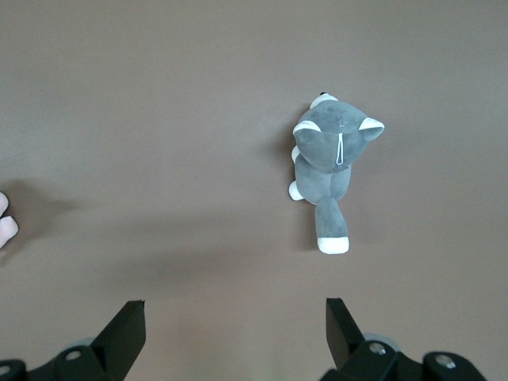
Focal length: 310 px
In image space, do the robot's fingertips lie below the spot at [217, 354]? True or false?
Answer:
False.
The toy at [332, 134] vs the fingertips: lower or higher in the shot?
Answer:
The toy at [332, 134] is higher in the shot.
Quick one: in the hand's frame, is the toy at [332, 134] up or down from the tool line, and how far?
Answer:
Move the gripper 11.0 centimetres up.
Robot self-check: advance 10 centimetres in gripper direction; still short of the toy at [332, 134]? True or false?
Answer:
True.
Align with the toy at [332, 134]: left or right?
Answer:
Right, no doubt.
